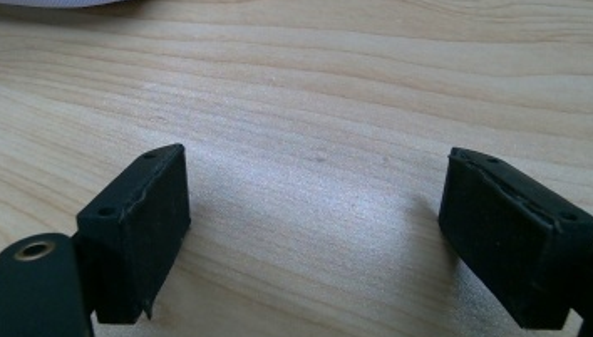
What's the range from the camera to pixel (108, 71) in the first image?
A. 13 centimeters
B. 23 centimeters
A

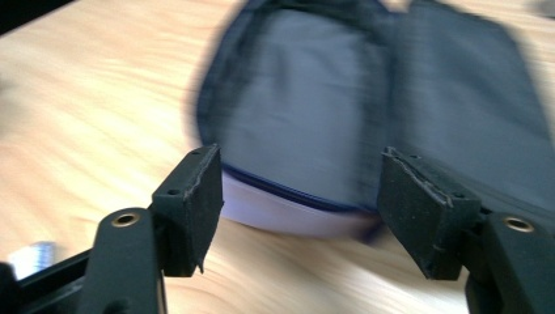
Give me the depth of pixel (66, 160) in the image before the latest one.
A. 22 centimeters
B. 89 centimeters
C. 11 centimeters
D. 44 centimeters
C

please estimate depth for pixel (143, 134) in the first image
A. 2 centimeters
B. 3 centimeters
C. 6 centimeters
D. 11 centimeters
D

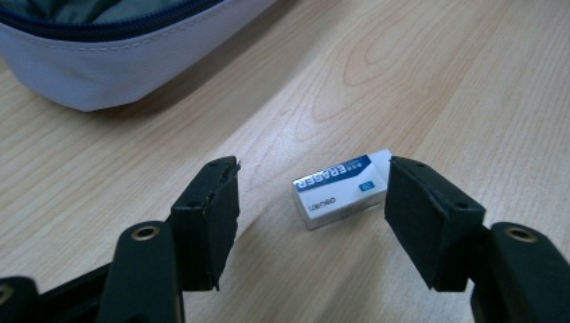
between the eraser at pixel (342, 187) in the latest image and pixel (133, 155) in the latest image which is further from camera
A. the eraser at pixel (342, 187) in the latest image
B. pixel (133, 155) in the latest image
B

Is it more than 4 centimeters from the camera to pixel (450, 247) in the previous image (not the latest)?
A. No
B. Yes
B

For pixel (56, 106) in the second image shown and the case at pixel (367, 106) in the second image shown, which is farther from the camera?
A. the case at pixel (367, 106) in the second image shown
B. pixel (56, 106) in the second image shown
B

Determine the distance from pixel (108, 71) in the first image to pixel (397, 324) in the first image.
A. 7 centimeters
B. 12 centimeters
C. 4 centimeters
B

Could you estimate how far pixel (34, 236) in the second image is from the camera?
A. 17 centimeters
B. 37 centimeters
A

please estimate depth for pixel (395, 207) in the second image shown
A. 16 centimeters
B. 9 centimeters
B

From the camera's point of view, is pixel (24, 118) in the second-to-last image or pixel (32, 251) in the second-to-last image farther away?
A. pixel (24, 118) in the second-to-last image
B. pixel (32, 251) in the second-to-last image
A

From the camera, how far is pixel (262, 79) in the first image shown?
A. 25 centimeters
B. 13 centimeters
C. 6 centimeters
B

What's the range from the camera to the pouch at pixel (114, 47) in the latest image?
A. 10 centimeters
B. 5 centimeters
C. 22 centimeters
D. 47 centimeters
A

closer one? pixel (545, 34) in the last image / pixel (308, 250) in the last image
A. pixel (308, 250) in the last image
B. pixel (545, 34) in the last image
A

